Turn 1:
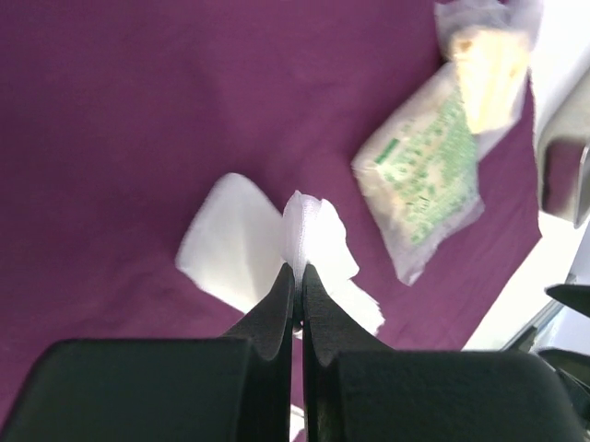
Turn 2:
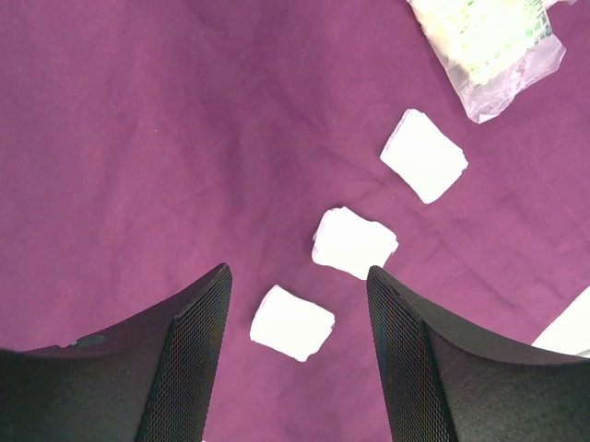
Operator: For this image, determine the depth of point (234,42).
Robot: 25.8 centimetres
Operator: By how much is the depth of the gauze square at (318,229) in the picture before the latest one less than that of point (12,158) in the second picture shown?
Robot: 10.6 centimetres
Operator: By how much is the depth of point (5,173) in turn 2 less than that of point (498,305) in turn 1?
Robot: 24.5 centimetres
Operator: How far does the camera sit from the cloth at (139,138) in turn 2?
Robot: 26.3 centimetres
